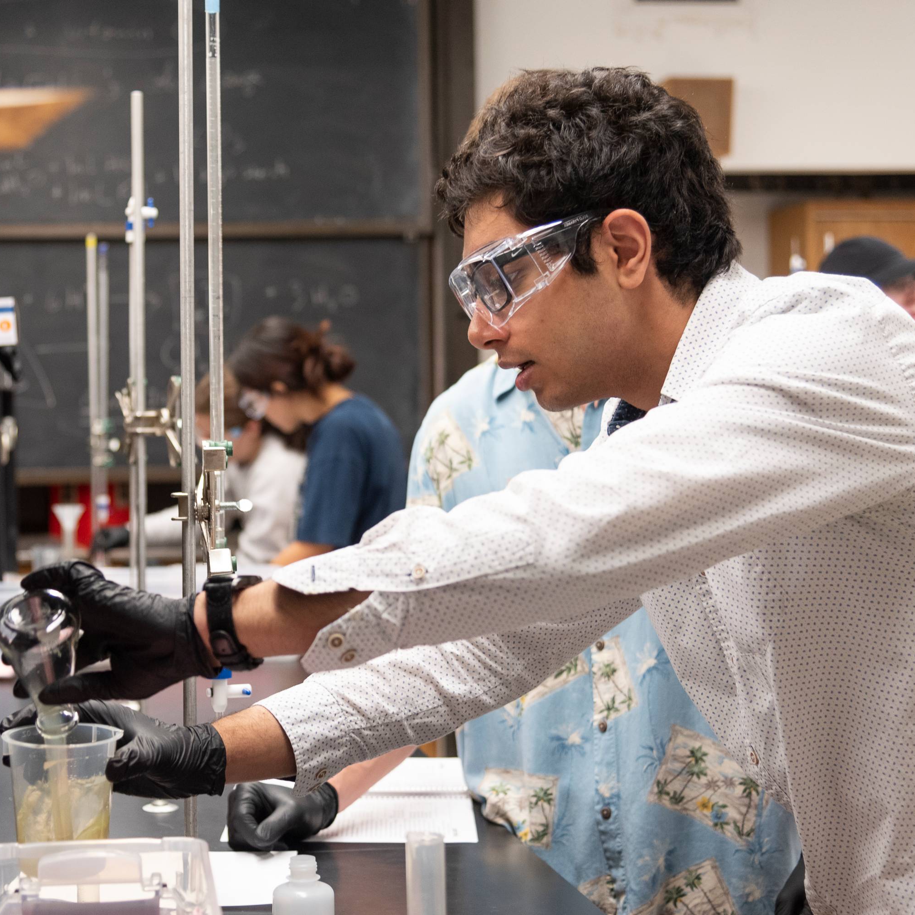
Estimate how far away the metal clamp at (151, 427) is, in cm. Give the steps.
Endpoints: (172, 375), (172, 467)
Actual span ≈ 15.6 cm
Span in pixels = 467 − 375 = 92 px
Focal length ≈ 1160 px
Depth = focal length × actual span / span in pixels = 1160 × 15.6 / 92 = 196.7 cm
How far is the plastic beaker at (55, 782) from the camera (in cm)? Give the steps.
Endpoints: (1, 735), (122, 735)
Actual span ≈ 12.6 cm
Span in pixels = 122 − 1 = 121 px
Depth = focal length × actual span / span in pixels = 1160 × 12.6 / 121 = 120.8 cm
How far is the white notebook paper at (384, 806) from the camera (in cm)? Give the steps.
Endpoints: (310, 838), (478, 838)
Actual span ≈ 23.8 cm
Span in pixels = 478 − 310 = 168 px
Depth = focal length × actual span / span in pixels = 1160 × 23.8 / 168 = 164.3 cm
